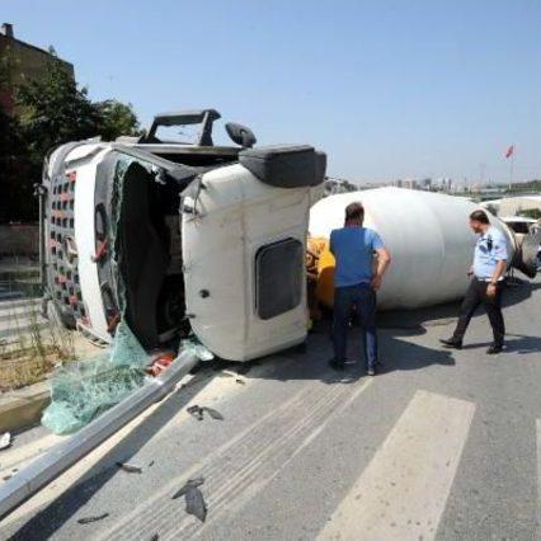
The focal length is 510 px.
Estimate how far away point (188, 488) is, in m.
3.039
